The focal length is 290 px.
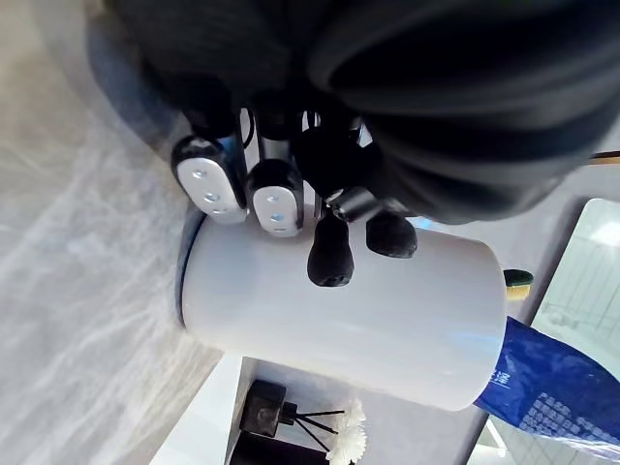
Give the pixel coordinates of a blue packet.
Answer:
(551,387)

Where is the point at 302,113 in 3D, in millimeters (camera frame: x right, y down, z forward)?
(-4, -36, 81)

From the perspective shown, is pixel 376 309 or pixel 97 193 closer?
pixel 97 193

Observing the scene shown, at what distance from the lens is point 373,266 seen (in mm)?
129

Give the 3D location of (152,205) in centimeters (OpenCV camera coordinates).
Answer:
(-5.6, -1.3, 10.0)

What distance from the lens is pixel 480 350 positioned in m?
0.121

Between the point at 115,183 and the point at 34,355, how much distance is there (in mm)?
49

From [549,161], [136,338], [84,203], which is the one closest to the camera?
[549,161]

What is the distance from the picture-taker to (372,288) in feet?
0.418

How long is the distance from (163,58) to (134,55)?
0.025m

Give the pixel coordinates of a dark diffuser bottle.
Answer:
(264, 407)

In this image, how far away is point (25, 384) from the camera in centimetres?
7.3

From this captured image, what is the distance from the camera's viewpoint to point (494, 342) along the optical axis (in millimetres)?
122

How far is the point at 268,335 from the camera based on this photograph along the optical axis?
0.133 metres

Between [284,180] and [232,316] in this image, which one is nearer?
[284,180]

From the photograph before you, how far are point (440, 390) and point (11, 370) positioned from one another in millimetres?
144

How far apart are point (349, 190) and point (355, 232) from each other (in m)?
0.049

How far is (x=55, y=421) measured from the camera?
8.7cm

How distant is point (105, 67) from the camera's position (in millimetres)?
71

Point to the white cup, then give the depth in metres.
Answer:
[339, 324], 0.128 metres
